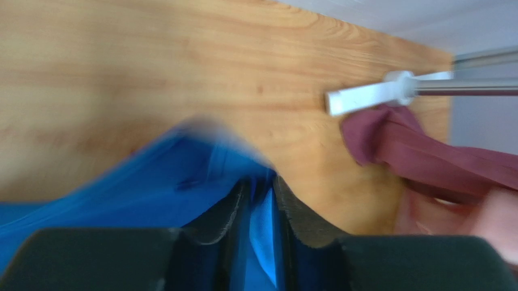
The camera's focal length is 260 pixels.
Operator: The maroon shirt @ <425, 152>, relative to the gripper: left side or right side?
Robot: right
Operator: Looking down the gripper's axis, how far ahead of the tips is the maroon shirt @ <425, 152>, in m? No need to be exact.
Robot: 0.11
